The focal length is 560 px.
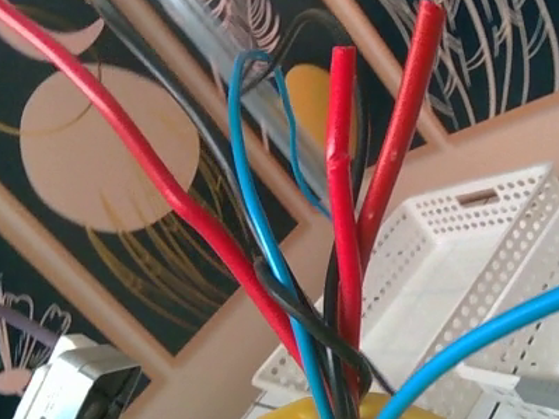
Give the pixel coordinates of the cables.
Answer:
[342, 203]

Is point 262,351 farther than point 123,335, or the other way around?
point 262,351

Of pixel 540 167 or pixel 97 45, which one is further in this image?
pixel 97 45

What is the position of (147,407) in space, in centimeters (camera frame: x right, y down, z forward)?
(-18.4, 27.8, 79.1)

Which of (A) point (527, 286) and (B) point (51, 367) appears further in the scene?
(A) point (527, 286)

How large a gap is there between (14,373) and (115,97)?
40.8 centimetres

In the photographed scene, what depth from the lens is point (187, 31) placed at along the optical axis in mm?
934

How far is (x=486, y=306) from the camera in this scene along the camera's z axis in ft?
1.616

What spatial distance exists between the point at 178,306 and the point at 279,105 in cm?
37.6

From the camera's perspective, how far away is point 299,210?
3.200 ft

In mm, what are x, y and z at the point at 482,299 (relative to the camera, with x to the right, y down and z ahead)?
(183, 81, 481)

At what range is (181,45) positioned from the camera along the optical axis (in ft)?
3.039

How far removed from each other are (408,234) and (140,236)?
390 mm

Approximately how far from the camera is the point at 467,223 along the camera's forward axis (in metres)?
0.702

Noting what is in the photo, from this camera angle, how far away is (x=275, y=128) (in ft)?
3.175

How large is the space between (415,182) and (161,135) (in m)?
0.406

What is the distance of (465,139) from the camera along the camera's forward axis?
751 millimetres

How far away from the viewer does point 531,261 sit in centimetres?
44.3
